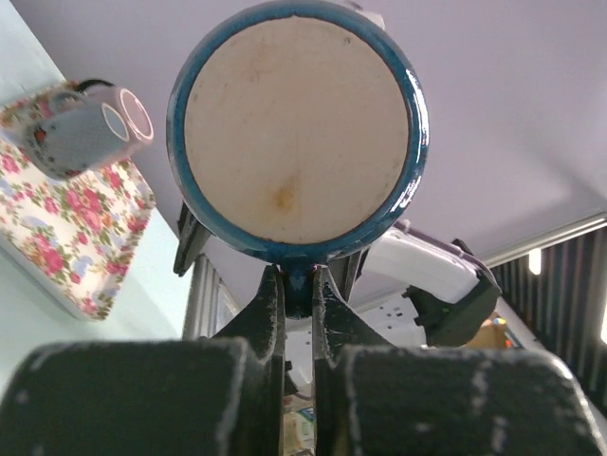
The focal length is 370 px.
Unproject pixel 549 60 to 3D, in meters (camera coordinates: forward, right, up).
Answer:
(0.670, 0.443, 0.311)

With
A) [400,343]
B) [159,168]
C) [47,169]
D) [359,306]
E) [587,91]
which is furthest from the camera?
[359,306]

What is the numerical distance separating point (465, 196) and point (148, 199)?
638 mm

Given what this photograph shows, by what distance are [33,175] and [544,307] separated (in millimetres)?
3982

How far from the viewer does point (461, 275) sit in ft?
1.461

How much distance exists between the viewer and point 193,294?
0.666 meters

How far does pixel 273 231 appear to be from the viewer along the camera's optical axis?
10.9cm

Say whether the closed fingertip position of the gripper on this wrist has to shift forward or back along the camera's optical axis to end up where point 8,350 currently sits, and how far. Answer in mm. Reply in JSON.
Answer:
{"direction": "forward", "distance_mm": 145}

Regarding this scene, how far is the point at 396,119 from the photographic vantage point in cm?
10.3

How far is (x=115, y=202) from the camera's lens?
0.519 m

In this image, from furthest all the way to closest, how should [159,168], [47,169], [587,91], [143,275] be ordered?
[587,91] > [159,168] > [143,275] > [47,169]

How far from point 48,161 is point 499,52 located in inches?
27.86

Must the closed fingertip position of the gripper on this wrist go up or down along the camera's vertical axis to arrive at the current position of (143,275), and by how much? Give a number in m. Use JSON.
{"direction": "down", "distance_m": 0.047}

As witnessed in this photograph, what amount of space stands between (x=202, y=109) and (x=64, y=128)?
37.4 centimetres

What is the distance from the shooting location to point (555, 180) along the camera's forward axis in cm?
82.3

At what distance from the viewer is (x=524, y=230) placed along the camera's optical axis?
34.97 inches

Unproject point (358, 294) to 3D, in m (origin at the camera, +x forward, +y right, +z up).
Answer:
(0.916, 0.129, -0.158)

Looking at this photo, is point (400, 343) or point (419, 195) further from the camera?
point (419, 195)

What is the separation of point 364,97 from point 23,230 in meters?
0.378

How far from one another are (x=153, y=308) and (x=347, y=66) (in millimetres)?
502

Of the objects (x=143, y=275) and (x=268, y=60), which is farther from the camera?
(x=143, y=275)

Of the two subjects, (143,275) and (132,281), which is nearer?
(132,281)

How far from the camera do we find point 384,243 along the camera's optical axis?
0.392m

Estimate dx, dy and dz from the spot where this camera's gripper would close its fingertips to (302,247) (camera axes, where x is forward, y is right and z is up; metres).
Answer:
(-0.039, 0.000, 0.013)

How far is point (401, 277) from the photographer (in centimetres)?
42.9

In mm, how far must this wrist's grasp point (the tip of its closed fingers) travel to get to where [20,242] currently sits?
326

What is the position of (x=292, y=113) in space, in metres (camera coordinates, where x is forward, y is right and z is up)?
(0.103, -0.004, 0.032)
